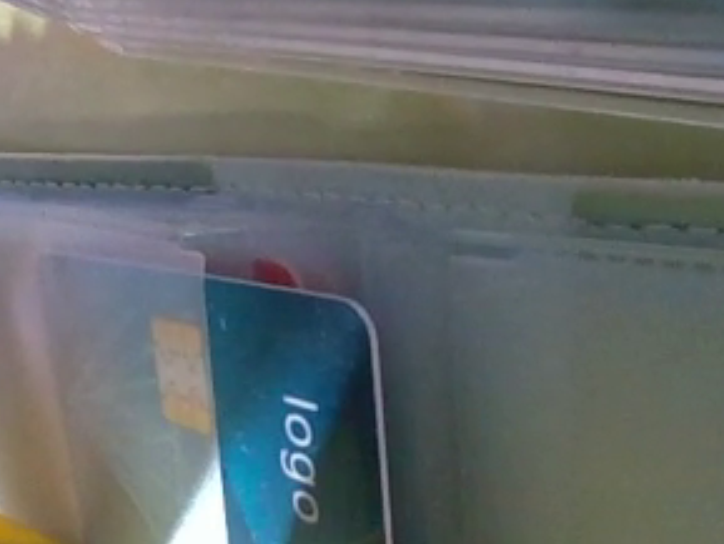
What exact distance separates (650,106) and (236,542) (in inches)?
2.28

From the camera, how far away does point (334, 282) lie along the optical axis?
3.56 inches

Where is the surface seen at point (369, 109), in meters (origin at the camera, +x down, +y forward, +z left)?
(-0.015, 0.093, -0.001)

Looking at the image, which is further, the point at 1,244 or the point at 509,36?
the point at 1,244

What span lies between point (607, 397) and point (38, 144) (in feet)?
0.263

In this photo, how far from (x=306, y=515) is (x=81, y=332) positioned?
36 mm

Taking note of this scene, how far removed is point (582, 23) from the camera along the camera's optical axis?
79mm

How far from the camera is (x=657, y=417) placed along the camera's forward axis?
8.0cm

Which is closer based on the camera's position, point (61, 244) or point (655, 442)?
point (655, 442)

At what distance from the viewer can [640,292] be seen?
79mm

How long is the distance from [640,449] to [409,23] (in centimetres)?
4.2

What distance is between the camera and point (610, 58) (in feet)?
0.256

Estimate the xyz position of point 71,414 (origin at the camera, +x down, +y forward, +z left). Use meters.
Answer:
(0.017, 0.115, 0.035)

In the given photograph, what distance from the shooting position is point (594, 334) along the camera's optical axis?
8.2 cm

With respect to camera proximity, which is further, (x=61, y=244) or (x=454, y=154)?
(x=61, y=244)

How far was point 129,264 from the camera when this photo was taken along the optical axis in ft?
0.337

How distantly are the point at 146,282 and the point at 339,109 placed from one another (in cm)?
2.7

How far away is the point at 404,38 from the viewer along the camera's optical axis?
0.290 ft

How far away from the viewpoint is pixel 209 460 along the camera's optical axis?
101 mm

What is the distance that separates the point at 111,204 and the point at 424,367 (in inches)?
1.64

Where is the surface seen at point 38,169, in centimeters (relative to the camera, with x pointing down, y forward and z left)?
(-1.3, 12.5, 4.2)
